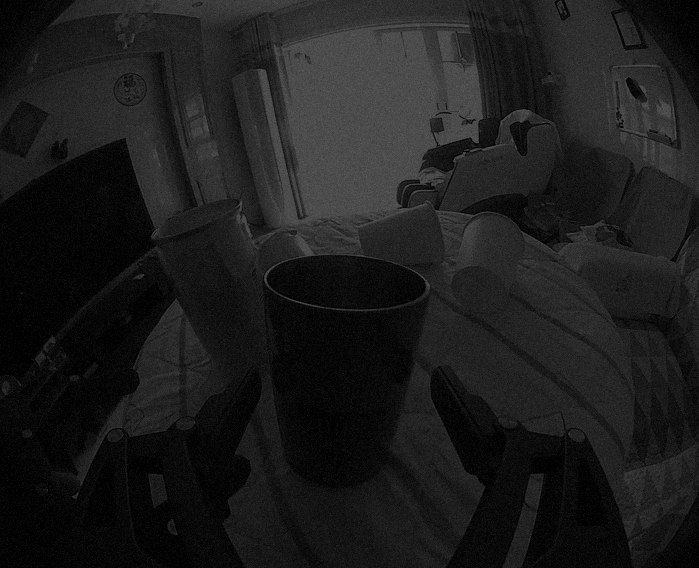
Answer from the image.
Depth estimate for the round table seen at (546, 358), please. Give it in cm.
Somewhere near 16.0 cm.
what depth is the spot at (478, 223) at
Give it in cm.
Close to 23.5 cm.
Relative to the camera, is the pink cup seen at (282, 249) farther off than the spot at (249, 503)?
Yes.
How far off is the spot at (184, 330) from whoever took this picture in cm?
The depth is 26.0 cm.
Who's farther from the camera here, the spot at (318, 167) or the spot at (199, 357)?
Probably the spot at (318, 167).
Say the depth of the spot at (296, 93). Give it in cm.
It's 216.9 cm away.
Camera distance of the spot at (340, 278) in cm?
About 12.3 cm.
